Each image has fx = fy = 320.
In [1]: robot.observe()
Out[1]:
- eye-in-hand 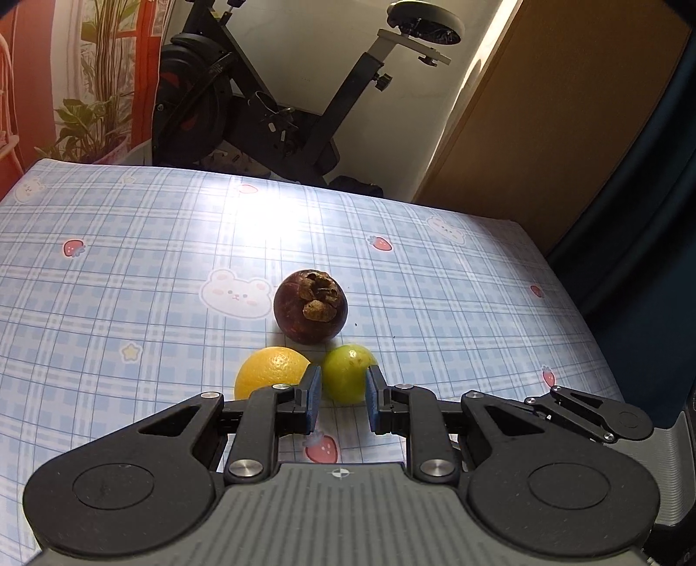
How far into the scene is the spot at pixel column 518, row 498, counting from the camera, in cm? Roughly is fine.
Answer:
5 centimeters
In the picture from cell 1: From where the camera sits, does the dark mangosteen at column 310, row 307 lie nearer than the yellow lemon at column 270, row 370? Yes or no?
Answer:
no
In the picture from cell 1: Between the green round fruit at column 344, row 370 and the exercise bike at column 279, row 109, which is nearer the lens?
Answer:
the green round fruit
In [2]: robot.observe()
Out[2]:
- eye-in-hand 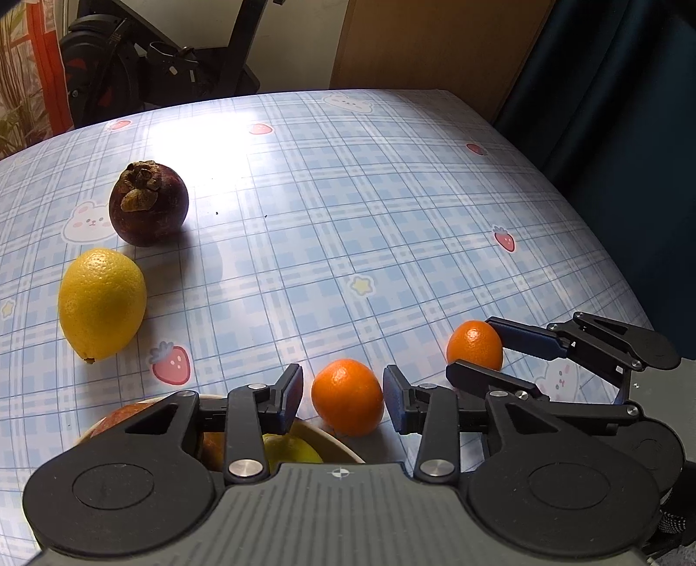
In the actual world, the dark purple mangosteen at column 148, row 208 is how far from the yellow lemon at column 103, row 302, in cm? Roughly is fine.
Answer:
7 centimeters
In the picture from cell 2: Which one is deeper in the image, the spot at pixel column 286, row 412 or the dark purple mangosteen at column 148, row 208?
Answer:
the dark purple mangosteen at column 148, row 208
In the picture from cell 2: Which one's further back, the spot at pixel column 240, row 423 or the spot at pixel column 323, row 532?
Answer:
the spot at pixel column 240, row 423
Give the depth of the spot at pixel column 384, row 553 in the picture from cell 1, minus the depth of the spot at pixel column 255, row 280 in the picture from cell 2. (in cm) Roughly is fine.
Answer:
-17 centimeters
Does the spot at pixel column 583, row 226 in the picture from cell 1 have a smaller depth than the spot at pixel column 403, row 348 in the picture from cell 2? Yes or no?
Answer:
no
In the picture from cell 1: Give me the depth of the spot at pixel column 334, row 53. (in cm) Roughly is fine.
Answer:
95 centimeters
